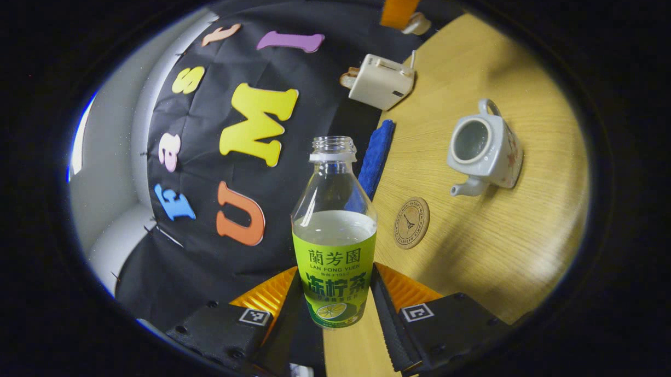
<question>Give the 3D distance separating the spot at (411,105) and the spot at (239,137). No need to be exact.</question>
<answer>About 61 centimeters apart.</answer>
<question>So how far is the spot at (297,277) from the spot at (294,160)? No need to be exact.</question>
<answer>56 centimeters or so.</answer>
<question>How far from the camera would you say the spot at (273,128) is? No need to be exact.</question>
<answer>Estimated at 59 centimeters.</answer>
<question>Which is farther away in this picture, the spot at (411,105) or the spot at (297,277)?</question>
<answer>Farther: the spot at (411,105)</answer>
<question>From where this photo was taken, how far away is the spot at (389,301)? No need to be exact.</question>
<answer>Maybe 8 centimeters.</answer>
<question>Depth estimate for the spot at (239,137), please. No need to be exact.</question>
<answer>It's roughly 60 centimeters from the lens.</answer>
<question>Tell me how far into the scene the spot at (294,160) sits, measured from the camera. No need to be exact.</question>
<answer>That's 63 centimeters.</answer>
